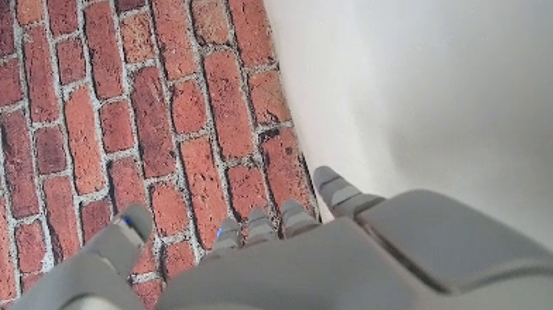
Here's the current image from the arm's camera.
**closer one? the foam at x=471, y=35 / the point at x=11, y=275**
the foam at x=471, y=35

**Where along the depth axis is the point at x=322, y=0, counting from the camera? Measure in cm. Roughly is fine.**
around 30 centimetres

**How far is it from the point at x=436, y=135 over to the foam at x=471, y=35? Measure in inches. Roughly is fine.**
around 2 inches

